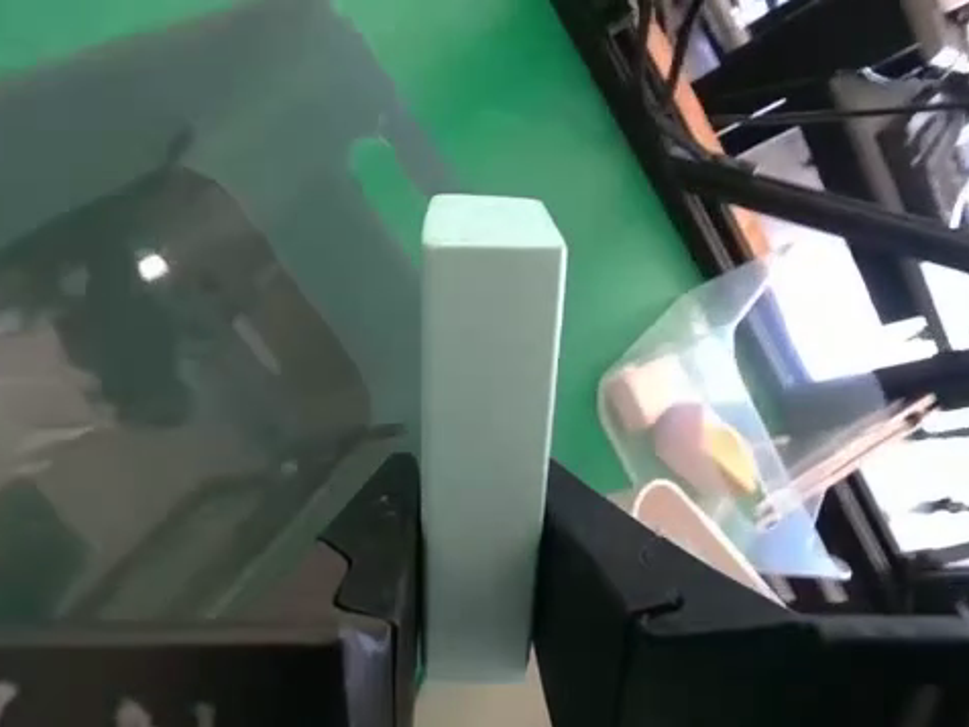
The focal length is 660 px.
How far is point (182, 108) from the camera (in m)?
0.23
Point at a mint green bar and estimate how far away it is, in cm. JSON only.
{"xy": [489, 387], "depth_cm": 7.4}
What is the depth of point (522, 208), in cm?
8.5
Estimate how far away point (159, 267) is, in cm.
21.1
